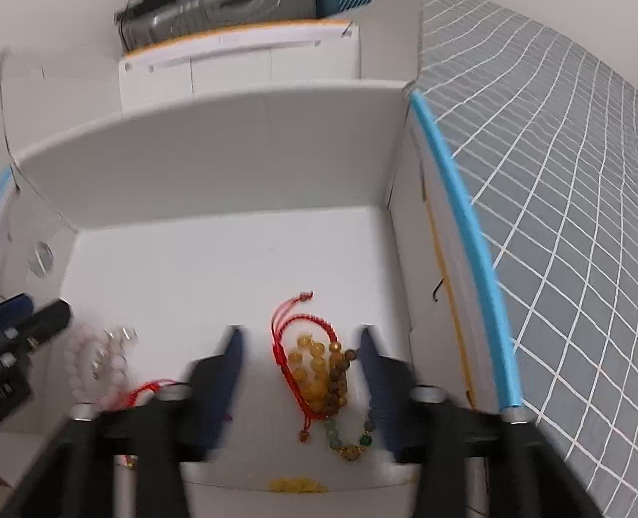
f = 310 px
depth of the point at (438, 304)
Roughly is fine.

roughly 15 cm

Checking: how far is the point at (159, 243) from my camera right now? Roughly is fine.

roughly 25 cm

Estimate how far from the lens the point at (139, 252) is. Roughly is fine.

roughly 25 cm

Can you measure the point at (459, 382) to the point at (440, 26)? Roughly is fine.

roughly 80 cm

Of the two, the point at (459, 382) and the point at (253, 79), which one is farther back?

the point at (253, 79)

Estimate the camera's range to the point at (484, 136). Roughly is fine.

roughly 34 cm

